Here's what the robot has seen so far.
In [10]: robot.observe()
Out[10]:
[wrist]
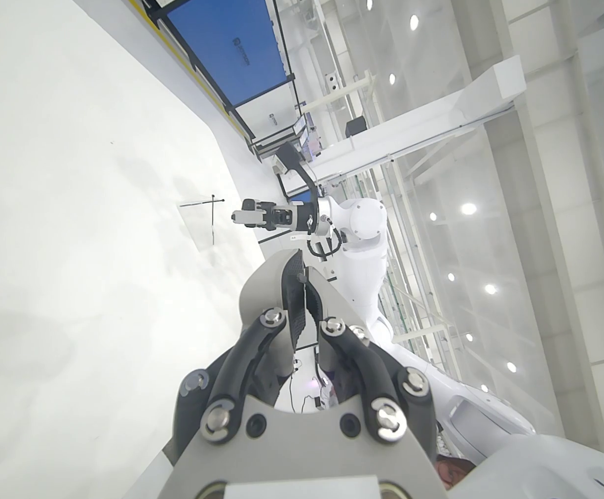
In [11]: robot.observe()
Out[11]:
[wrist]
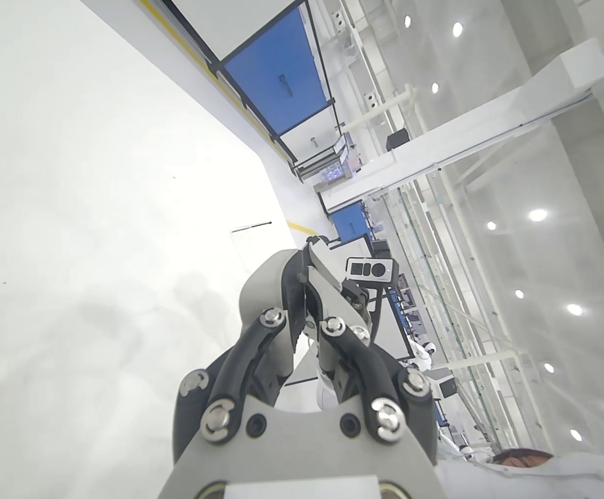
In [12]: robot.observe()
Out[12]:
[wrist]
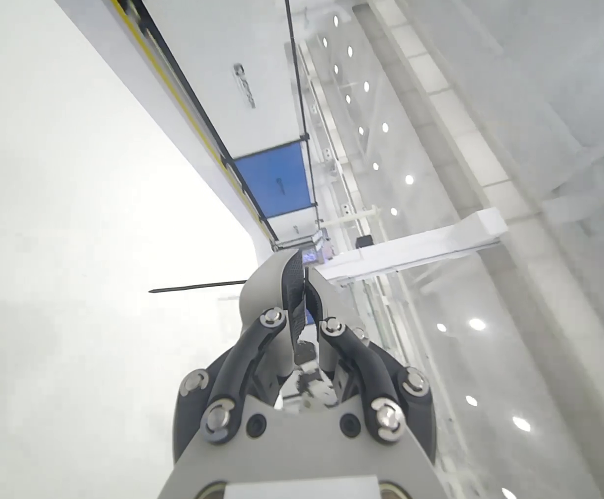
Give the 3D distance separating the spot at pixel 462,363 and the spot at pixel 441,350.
around 0.4 m
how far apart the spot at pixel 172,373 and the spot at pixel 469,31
around 4.1 m
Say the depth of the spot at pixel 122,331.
around 0.2 m
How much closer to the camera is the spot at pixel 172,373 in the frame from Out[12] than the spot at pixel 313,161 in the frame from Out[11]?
3.2 m
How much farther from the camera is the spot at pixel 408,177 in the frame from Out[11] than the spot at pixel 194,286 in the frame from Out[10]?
2.8 m
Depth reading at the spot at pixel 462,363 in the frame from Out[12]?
around 3.3 m
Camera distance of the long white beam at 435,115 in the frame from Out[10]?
around 2.7 m
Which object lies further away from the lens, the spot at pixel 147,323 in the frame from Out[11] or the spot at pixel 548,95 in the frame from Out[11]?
the spot at pixel 548,95 in the frame from Out[11]
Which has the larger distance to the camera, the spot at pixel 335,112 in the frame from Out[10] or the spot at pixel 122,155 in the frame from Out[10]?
the spot at pixel 335,112 in the frame from Out[10]
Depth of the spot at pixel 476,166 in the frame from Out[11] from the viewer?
around 3.4 m
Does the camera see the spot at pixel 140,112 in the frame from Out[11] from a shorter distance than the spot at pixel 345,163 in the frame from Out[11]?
yes
